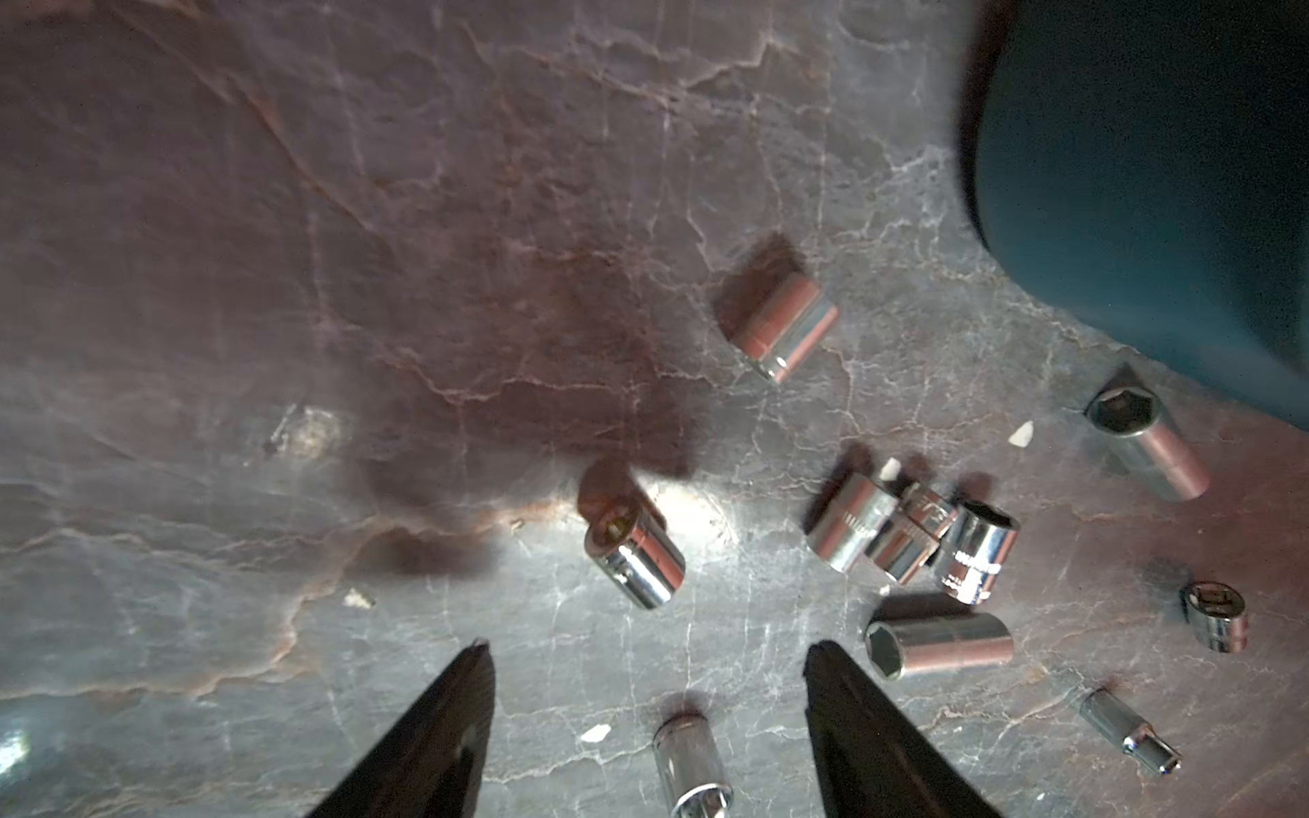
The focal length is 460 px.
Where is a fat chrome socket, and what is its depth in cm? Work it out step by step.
Location: (634, 552)
Edge pixels: (601, 514), (674, 592)
Apparent size = sqrt((674 - 601)^2 + (592 - 514)^2) = 107 px
Real size: about 2.4 cm
Depth = focal length * real size / apparent size = 460 * 2.4 / 107 = 10.3 cm
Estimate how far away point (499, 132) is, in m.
0.084
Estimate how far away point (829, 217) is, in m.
0.105
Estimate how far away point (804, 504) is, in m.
0.132
